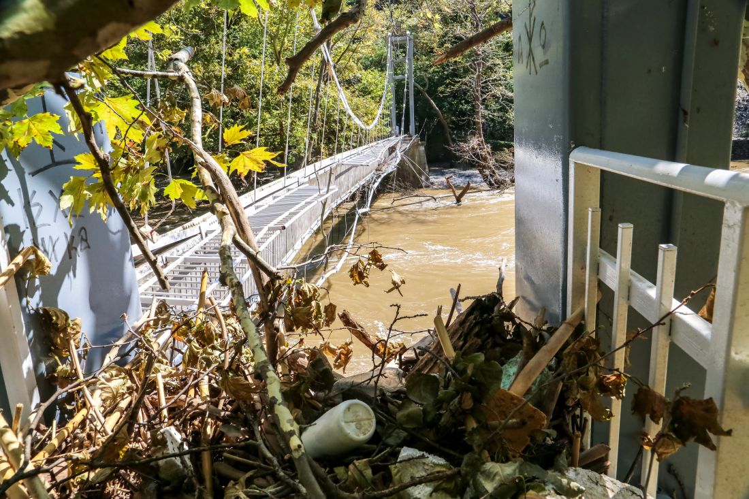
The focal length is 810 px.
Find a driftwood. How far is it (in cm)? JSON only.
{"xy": [469, 335], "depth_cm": 250.4}
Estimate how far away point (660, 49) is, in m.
2.316
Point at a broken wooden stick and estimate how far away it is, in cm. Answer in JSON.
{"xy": [444, 336], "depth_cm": 228.6}
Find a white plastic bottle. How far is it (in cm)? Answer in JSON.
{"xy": [340, 429], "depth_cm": 207.3}
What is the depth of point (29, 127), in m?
2.503
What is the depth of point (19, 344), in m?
2.563
